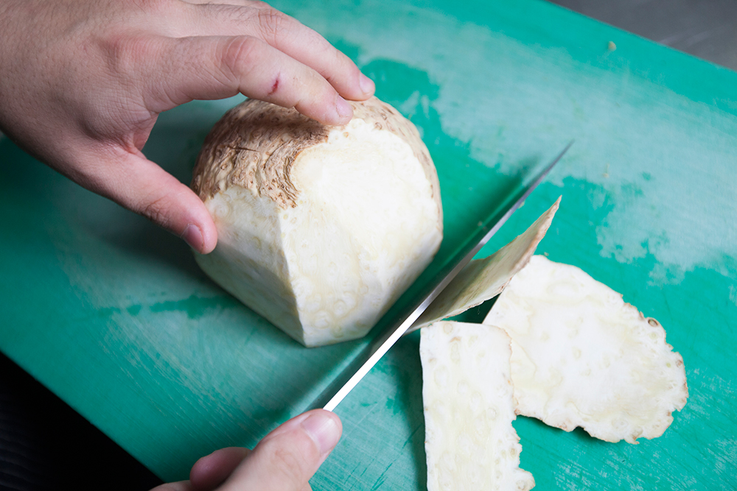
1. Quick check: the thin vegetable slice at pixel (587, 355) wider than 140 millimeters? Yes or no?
No.
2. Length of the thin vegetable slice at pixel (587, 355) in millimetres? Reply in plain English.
Probably 99 millimeters.
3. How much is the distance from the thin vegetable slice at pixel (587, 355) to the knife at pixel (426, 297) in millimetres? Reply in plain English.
Just about 83 millimeters.
